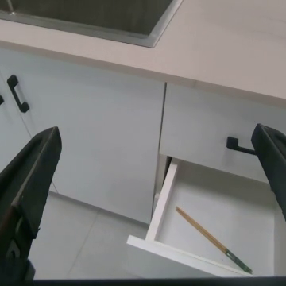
| foreground pick, point (26, 232) vs point (143, 142) | point (26, 232) |
| camera depth of the open drawer at (219, 230) | 699mm |
| point (259, 242) camera depth | 681mm |
| distance from camera to point (206, 144) | 555mm |
| point (61, 213) to point (94, 171) depth separation | 261mm |
| 3D distance between the open drawer at (219, 230) and point (94, 171) | 397mm |
| depth reading for point (175, 158) | 669mm |
